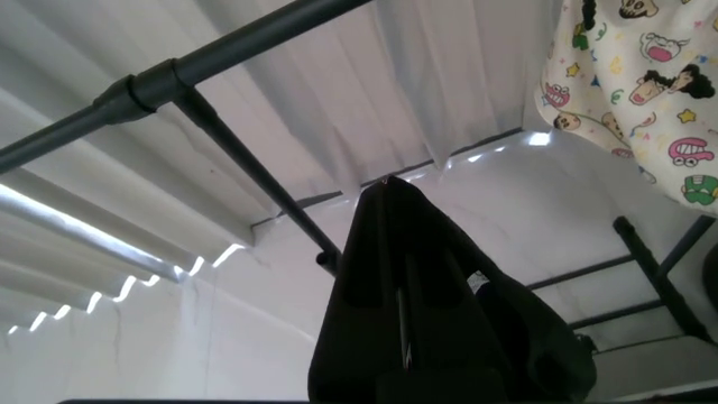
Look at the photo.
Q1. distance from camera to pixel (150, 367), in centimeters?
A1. Approximately 151.2 cm.

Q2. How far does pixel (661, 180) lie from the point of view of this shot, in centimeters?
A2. It's 56.9 cm away.

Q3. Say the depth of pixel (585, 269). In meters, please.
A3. Somewhere near 1.105 m.

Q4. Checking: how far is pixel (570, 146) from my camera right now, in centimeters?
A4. The depth is 132.3 cm.

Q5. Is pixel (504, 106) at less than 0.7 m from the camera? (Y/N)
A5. N

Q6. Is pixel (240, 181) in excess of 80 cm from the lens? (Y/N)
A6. Y

